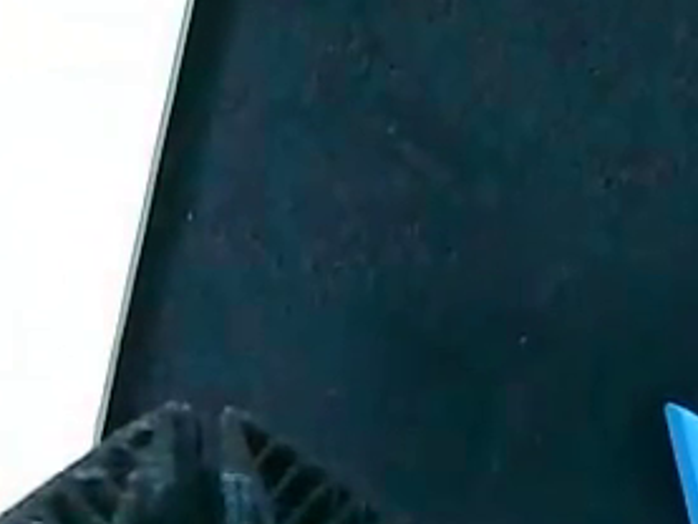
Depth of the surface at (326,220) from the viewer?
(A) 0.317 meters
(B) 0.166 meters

B

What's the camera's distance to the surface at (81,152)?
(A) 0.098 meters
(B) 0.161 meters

B

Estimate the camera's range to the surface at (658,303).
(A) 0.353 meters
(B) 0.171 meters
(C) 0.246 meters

B

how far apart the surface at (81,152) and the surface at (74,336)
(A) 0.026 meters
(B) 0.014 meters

A

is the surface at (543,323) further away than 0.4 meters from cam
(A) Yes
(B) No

B

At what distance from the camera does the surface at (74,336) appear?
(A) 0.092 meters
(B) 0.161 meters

B

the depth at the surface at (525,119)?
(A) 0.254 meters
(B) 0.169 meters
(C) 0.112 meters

B

